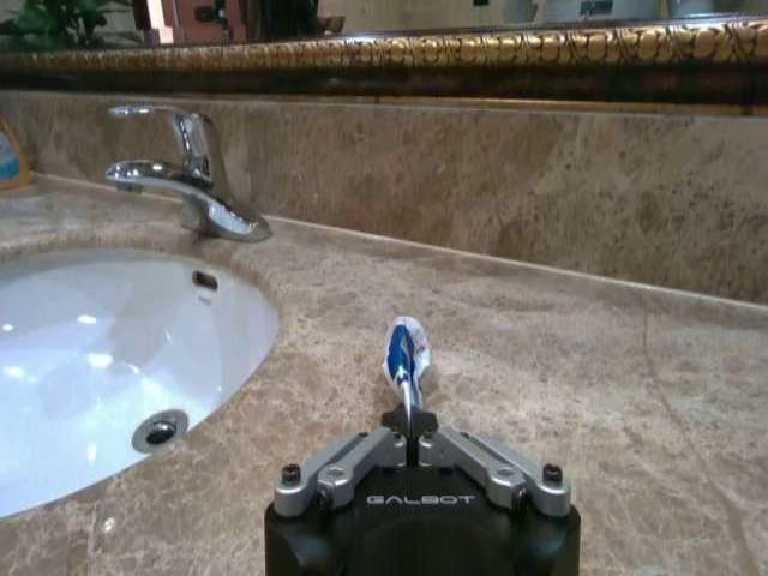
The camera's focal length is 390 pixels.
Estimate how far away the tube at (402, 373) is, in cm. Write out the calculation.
Actual span ≈ 2.3 cm
Edges: (384, 371), (421, 376)
Span in pixels = √((421 - 384)² + (376 - 371)²) = 37 px
Depth = focal length · actual span / span in pixels = 390 · 2.3 / 37 = 24.2 cm
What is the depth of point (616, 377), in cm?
27.9
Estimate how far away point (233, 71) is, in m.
0.54
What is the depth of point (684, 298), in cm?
36.4
